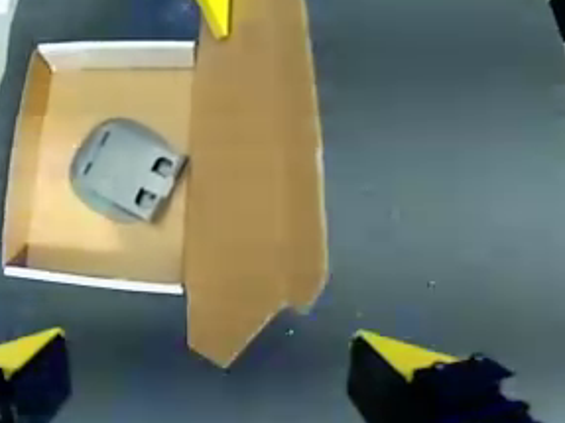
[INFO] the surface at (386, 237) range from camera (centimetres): 36.2
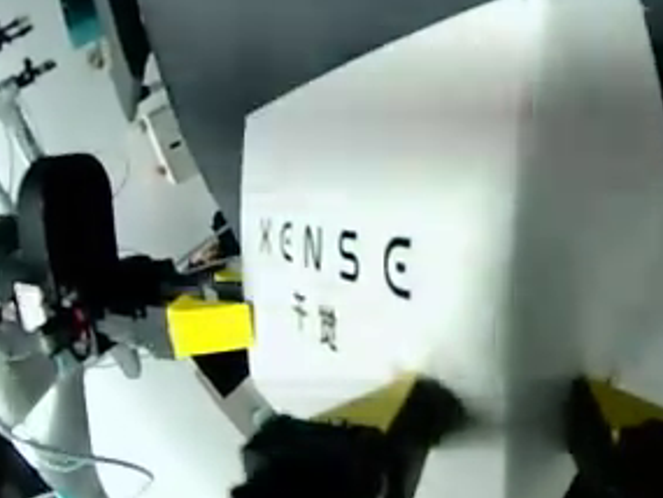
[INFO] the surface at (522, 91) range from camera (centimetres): 8.1
